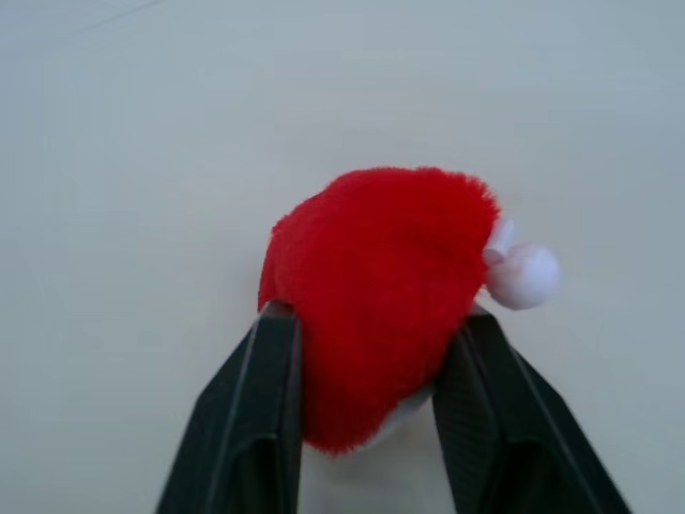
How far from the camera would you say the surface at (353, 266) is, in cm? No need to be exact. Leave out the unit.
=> 8
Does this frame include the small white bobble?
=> yes
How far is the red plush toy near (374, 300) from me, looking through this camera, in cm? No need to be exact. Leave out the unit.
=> 8
